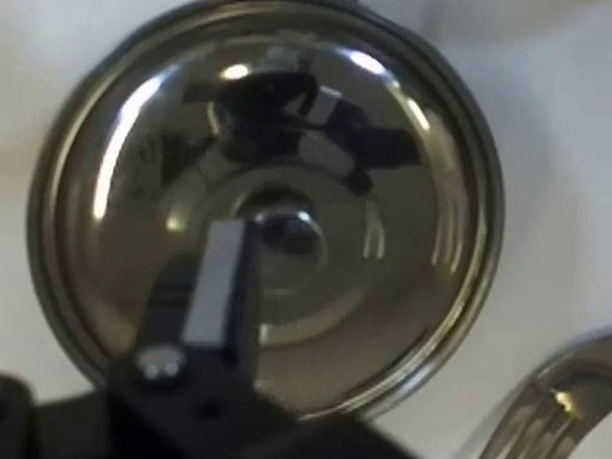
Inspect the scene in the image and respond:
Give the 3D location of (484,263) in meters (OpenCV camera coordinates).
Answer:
(0.038, 0.007, 0.224)

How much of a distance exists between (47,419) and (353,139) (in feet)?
0.385

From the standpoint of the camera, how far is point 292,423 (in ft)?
0.344

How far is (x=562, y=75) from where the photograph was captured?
25.5cm

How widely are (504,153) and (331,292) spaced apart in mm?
64

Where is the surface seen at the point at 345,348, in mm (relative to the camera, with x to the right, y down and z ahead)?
(9, 25, 230)

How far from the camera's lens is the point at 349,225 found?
0.223 meters

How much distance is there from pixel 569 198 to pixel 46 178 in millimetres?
129

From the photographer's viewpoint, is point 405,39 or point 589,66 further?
point 589,66

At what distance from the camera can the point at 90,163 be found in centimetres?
21.8

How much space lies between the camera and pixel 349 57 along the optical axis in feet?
0.699

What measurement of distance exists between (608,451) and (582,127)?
0.303 ft

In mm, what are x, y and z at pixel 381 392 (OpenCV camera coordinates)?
(17, 35, 232)

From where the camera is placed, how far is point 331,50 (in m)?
0.213

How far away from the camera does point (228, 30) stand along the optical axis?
8.46 inches

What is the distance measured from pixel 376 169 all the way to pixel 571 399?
10.0 centimetres

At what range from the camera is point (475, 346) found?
27.6cm

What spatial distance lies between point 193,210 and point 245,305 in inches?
3.57

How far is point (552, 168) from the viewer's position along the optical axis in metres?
0.262
